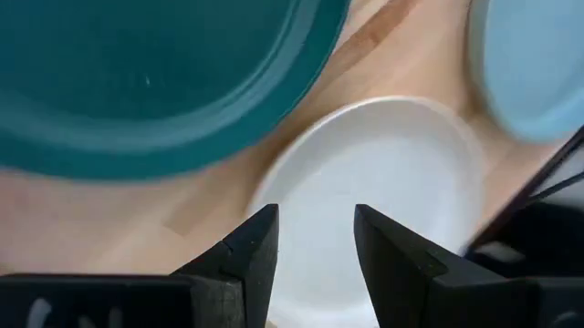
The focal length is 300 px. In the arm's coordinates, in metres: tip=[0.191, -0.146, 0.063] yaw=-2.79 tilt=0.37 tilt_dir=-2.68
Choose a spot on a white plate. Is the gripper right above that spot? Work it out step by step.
White plate: at (383, 183)
Where the gripper would land: (261, 159)
Error right in the image ≈ 0.096 m
Error up in the image ≈ -0.030 m
Image right, in the arm's axes = (cos(yaw), sin(yaw)) = (cos(-2.79), sin(-2.79)) = (-0.939, -0.344)
Image up, in the arm's axes = (-sin(yaw), cos(yaw)) = (0.344, -0.939)
Move = error right * image right + error up * image up = 0.096 * (-0.939, -0.344) + (-0.030) * (0.344, -0.939) = (-0.100, -0.005) m
New position = tip + move = (0.191, -0.146) + (-0.100, -0.005) = (0.091, -0.151) m
Length of the move = sqrt((-0.100)^2 + (-0.005)^2) = 0.100 m
Lined up (within 0.02 m)? 0.100 >= 0.02, so no
